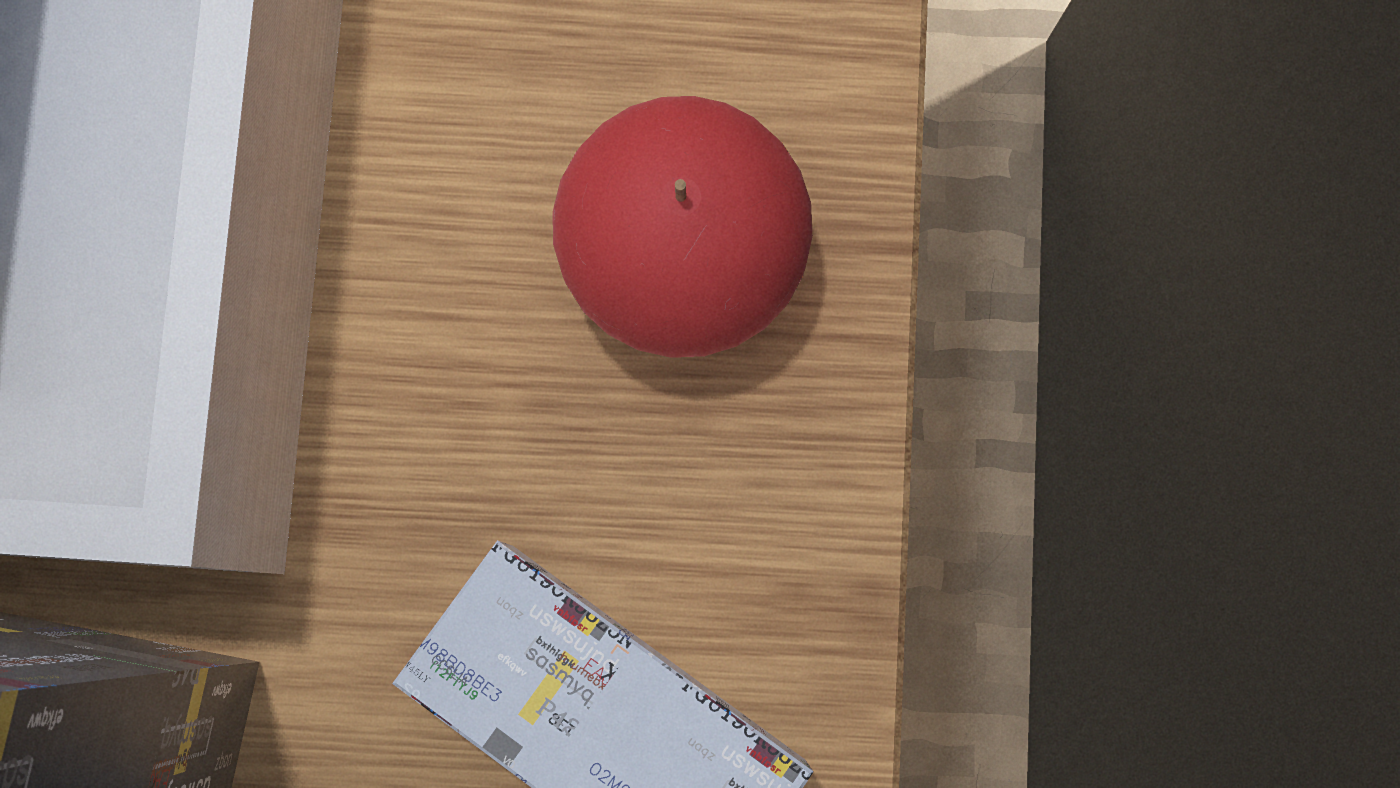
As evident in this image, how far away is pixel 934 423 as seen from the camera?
49.90 inches

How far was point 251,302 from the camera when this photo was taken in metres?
0.363

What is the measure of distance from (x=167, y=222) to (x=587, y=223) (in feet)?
0.415

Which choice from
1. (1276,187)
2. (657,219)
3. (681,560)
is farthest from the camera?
(1276,187)

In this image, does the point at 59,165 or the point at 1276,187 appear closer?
the point at 59,165

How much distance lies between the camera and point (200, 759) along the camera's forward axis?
0.368 m

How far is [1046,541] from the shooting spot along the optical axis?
120.5cm

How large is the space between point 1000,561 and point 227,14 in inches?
39.02

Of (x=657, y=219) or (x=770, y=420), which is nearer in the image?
(x=657, y=219)

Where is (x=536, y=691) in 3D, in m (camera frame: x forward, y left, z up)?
(0.371, 0.039, -0.071)

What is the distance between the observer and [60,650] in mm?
337

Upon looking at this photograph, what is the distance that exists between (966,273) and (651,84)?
2.921 feet

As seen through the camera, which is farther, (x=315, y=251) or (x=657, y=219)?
(x=315, y=251)

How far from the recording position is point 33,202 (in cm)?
41.8

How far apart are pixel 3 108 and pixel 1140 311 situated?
71.9cm

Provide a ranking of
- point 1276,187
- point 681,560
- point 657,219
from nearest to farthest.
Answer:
point 657,219 < point 681,560 < point 1276,187

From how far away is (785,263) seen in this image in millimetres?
372

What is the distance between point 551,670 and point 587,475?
5.9 cm

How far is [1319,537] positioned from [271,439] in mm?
468

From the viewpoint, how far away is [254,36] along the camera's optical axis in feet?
1.157

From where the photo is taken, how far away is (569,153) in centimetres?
42.3

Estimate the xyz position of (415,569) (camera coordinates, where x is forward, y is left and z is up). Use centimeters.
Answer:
(40.7, 7.4, -4.6)

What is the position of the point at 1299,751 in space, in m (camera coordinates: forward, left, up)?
(0.677, -0.260, -0.155)
